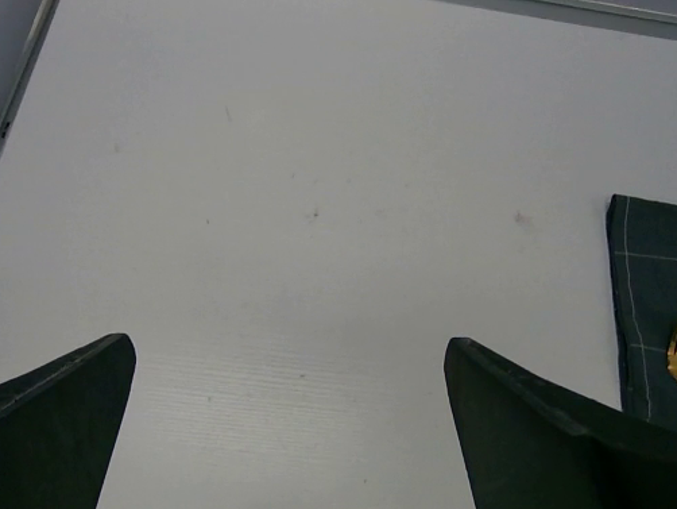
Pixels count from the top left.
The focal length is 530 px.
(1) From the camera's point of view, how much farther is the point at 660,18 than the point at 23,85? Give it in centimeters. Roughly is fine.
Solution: Approximately 13 cm.
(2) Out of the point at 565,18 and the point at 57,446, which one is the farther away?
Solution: Farther: the point at 565,18
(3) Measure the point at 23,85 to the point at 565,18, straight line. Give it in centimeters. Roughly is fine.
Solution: Just about 56 cm.
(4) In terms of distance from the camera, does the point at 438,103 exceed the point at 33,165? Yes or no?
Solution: Yes
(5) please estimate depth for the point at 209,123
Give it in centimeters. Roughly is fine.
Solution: I'd estimate 49 cm.
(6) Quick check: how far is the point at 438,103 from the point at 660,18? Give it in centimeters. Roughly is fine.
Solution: I'd say 30 cm.
